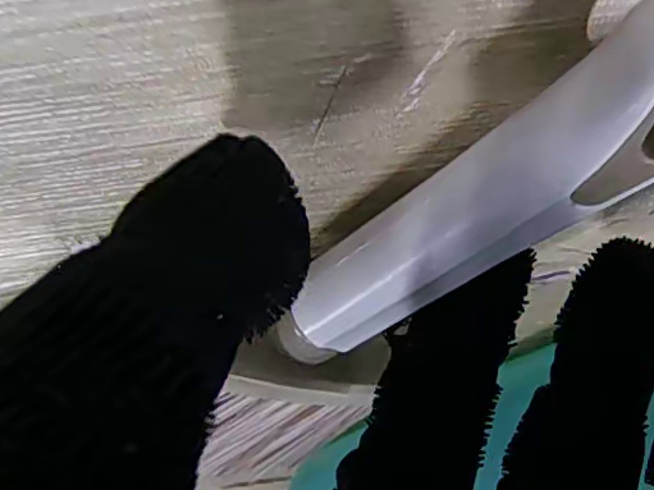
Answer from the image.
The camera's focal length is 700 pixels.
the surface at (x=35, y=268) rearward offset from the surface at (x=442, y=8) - 5.9 centimeters
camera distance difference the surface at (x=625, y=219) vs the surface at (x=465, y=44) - 4.4 centimeters
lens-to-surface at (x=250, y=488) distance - 32.1 centimeters
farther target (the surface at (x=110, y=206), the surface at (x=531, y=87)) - the surface at (x=110, y=206)
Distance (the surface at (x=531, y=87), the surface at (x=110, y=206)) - 7.6 centimeters
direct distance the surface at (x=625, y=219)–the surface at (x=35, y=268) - 11.9 centimeters
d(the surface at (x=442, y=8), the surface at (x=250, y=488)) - 27.0 centimeters
